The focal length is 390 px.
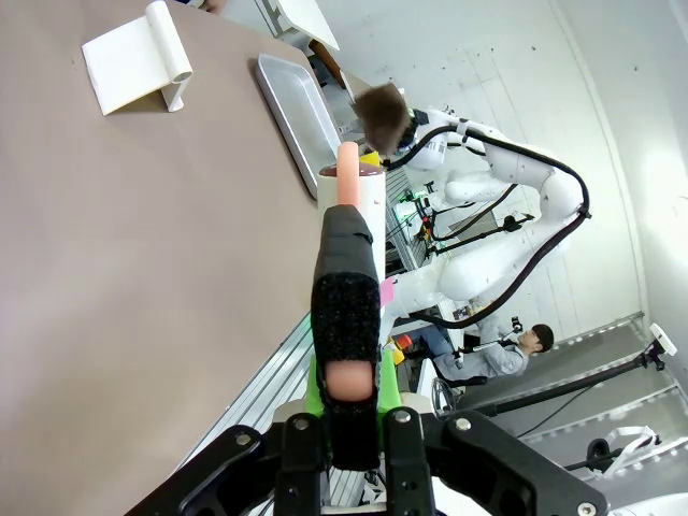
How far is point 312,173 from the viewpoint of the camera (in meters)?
0.775

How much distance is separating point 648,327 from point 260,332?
445.9 centimetres

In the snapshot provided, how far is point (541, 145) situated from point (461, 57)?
3.967 ft

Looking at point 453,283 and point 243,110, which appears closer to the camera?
point 243,110

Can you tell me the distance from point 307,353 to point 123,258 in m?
0.336

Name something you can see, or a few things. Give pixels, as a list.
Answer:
- white lint roller [372, 206]

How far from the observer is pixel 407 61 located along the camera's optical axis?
11.815 ft

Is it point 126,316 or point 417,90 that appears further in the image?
point 417,90

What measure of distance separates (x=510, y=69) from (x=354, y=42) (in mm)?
1667

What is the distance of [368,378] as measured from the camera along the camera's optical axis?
10.5cm

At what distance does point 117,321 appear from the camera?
0.312 meters

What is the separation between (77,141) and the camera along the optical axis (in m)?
0.307

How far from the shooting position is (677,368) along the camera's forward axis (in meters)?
2.594

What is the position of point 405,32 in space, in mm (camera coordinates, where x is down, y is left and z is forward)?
(-2549, -560, 3458)

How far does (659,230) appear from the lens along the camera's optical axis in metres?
2.625

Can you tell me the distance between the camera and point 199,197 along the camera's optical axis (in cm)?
47.1

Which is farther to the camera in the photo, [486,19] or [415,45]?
[415,45]

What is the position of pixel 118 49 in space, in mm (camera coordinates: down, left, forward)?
(-260, 266, 332)
